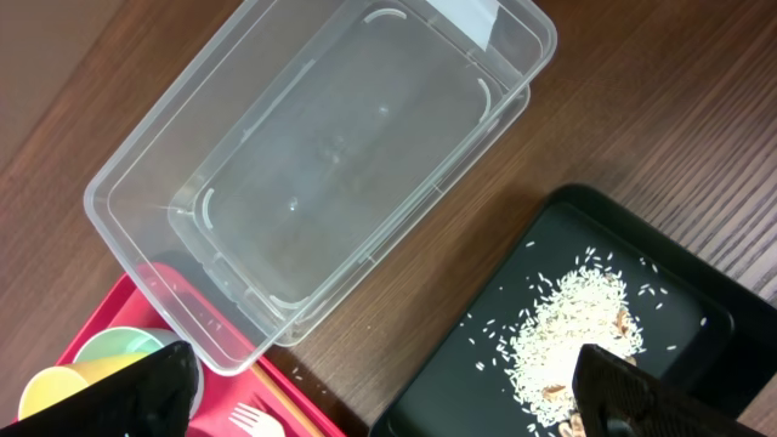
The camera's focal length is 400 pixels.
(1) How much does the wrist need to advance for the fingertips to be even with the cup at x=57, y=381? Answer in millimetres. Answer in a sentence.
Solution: The approach depth from the fingertips to the cup at x=57, y=381 is about 149 mm.
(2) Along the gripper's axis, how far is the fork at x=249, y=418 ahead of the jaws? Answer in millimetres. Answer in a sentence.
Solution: The axial distance from the jaws to the fork at x=249, y=418 is 178 mm.
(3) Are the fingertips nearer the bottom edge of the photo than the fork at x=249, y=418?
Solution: No.
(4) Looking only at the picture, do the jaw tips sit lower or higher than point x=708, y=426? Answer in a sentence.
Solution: In the picture, the jaw tips appear higher than point x=708, y=426.
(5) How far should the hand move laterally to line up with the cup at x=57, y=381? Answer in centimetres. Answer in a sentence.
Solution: Seen from the wrist camera, the cup at x=57, y=381 is offset from the fingertips by 25.5 cm to the left.
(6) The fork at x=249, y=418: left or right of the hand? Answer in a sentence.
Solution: Horizontally, the fork at x=249, y=418 is offset from the gripper to the left.
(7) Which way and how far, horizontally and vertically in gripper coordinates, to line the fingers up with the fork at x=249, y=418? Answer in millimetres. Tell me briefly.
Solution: Shift 126 mm to the left and 247 mm down.
